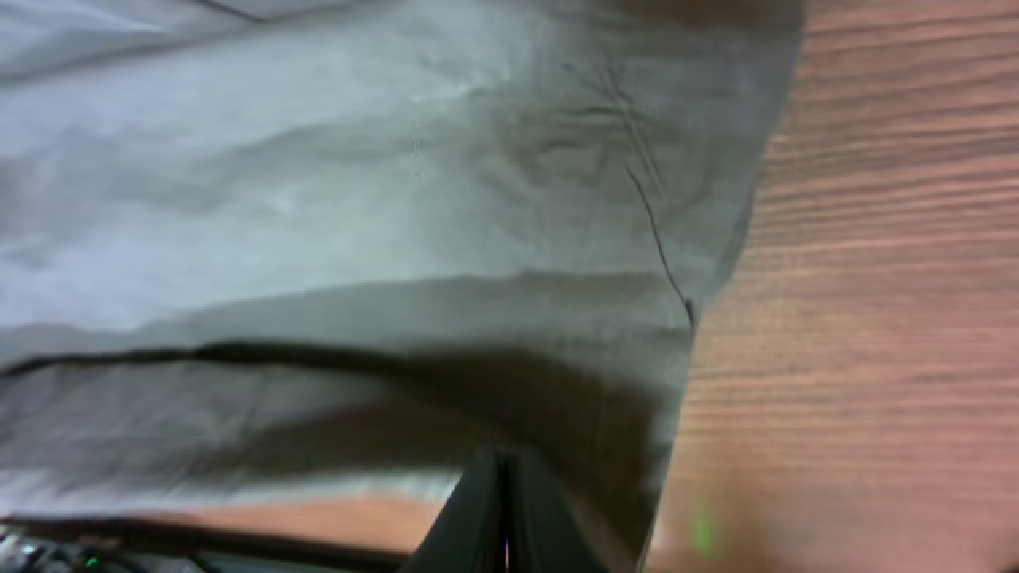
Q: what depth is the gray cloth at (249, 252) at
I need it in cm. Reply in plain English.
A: About 21.2 cm from the camera.
